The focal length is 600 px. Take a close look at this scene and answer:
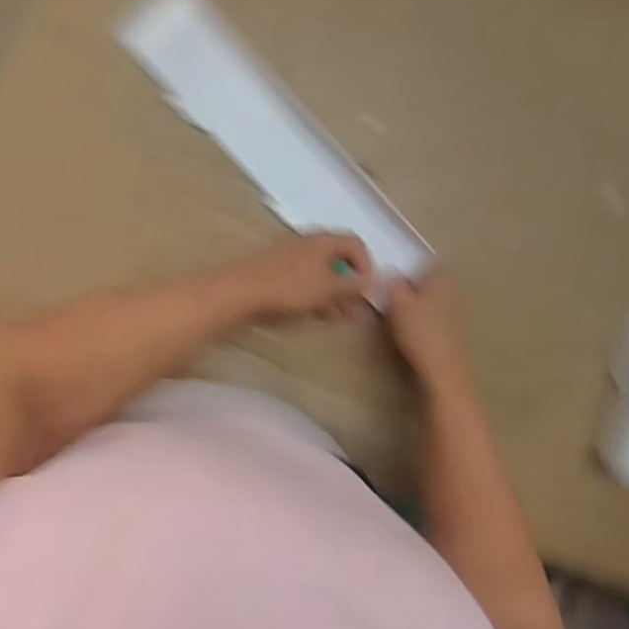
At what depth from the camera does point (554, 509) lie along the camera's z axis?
54.8 centimetres

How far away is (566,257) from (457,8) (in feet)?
0.84

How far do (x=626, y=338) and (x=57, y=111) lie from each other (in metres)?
0.58

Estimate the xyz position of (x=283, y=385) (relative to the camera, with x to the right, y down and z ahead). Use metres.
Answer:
(-0.030, 0.068, 0.578)

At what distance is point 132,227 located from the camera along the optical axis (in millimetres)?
595

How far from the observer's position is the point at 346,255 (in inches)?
19.98

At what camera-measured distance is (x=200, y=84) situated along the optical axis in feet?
1.67

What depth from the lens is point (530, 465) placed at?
1.854ft

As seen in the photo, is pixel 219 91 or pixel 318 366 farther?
pixel 318 366

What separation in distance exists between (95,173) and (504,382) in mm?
447

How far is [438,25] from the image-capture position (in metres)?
0.55

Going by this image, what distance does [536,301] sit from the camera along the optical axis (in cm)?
57.0

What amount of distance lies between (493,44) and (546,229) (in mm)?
177

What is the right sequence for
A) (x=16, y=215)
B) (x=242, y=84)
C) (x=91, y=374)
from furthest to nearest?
(x=16, y=215) → (x=242, y=84) → (x=91, y=374)

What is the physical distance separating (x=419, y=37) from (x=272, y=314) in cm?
30.5

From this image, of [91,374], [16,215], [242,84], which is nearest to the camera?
[91,374]

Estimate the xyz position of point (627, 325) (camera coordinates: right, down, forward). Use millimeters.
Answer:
(305, 11, 571)

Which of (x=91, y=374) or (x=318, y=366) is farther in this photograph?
(x=318, y=366)

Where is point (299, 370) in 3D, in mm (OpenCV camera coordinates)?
(-14, 53, 576)

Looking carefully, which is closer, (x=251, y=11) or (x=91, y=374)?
(x=91, y=374)

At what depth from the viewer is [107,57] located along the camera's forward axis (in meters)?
0.55

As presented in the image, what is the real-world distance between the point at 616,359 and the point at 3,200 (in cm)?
59.9

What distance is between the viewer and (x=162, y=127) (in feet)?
1.88
